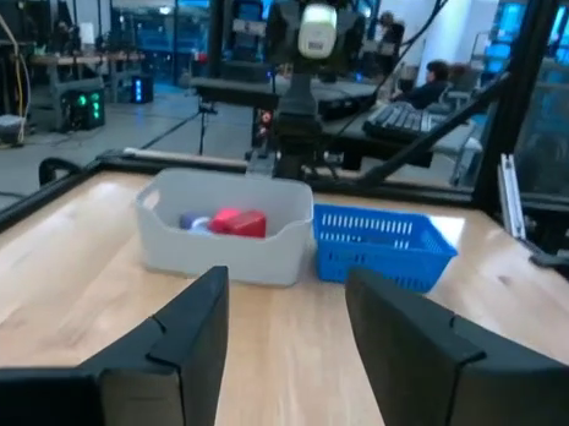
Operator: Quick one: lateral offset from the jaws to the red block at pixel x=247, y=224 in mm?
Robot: 13 mm to the left.
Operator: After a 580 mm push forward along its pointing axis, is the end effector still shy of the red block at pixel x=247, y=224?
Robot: Nope.
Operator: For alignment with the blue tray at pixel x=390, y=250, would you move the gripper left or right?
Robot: Right.
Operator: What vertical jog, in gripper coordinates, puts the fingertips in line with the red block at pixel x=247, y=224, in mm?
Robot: 123 mm down.
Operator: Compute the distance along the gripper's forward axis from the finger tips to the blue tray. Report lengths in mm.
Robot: ~282 mm.
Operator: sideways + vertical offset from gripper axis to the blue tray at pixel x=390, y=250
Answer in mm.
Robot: 138 mm to the right; 127 mm down.
